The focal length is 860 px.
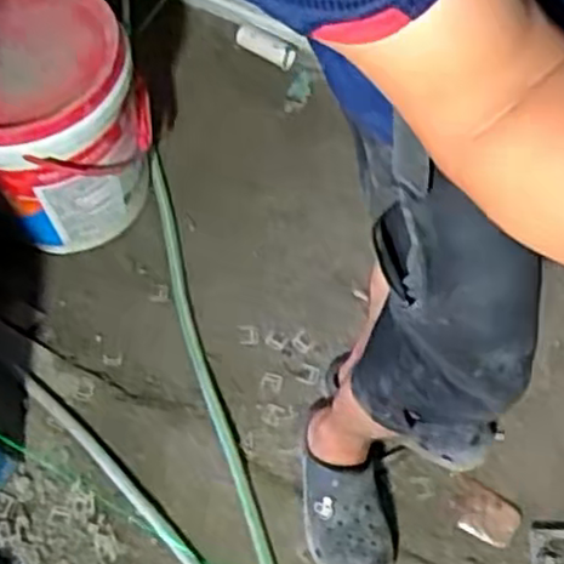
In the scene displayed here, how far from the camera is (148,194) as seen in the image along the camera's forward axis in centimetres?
156.4

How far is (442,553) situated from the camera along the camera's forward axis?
121.5 centimetres

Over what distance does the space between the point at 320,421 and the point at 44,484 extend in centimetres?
43.2

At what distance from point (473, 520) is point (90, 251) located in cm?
77.3

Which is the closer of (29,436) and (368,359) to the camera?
(368,359)

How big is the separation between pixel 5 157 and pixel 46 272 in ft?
1.102

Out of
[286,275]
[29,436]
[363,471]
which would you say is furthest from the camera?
[286,275]

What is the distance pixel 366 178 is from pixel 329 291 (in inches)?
30.38

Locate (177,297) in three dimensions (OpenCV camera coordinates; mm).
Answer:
(-177, 27, 1465)

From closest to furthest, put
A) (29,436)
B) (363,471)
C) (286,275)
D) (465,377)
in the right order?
(465,377), (363,471), (29,436), (286,275)

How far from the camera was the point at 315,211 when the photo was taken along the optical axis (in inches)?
60.21

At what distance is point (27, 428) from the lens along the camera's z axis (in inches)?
53.17

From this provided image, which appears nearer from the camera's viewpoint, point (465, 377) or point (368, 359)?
point (465, 377)

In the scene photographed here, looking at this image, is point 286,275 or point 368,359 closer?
point 368,359

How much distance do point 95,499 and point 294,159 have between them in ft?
2.286

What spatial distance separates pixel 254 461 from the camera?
1.297m

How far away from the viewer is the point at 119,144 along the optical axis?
1.369 meters

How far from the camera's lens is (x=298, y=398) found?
4.419 ft

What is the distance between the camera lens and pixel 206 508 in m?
1.258

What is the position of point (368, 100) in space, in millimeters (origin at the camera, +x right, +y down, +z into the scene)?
(63, -132, 633)

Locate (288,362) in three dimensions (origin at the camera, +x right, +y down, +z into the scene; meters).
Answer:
(0.010, 0.129, 1.393)

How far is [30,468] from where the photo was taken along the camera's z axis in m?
1.306

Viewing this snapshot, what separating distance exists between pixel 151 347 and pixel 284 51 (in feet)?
2.121
